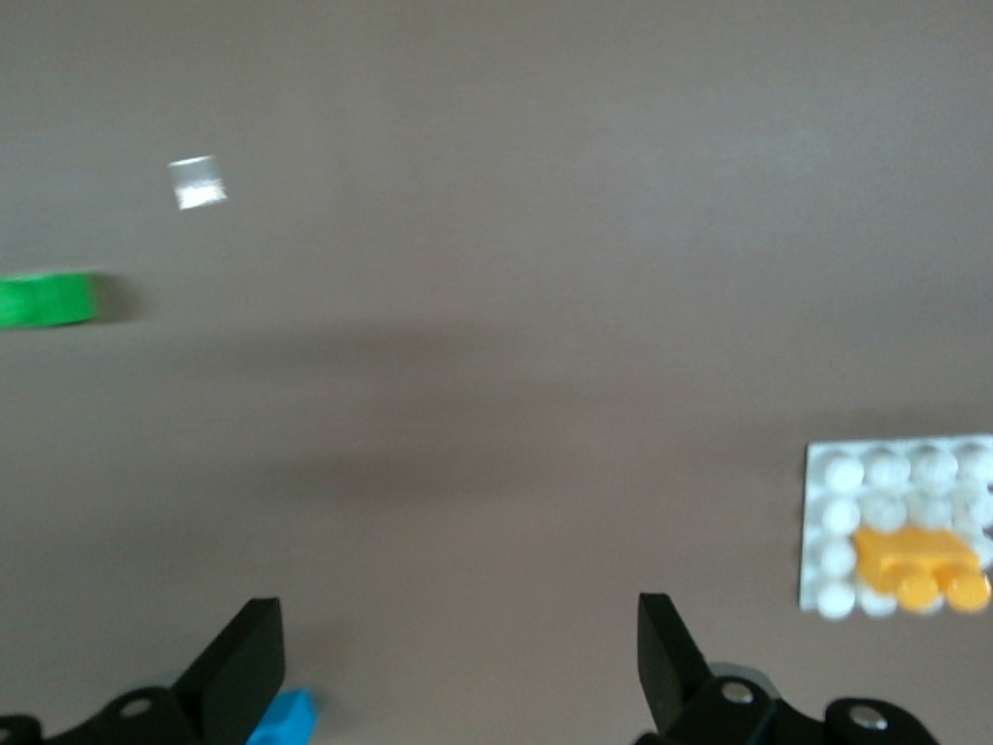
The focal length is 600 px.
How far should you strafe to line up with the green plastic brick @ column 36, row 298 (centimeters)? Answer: Something like 27cm left.
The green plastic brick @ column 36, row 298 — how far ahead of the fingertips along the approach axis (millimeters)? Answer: 203mm along the approach axis.
